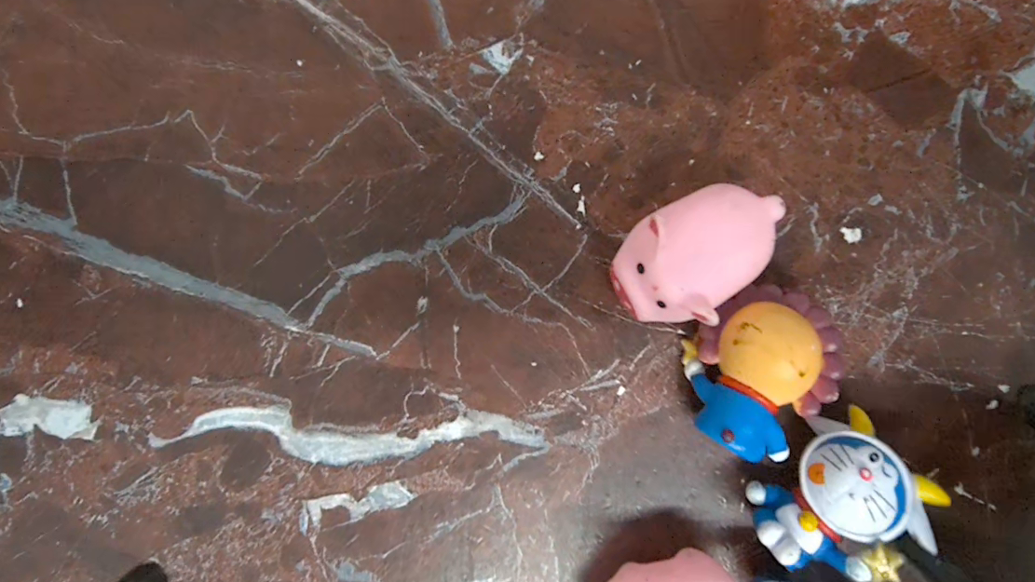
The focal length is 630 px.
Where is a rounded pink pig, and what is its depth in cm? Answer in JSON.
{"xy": [699, 247], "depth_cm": 17.6}
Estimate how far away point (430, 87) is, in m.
0.205
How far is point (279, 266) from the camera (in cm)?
20.5
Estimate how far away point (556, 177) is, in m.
0.203
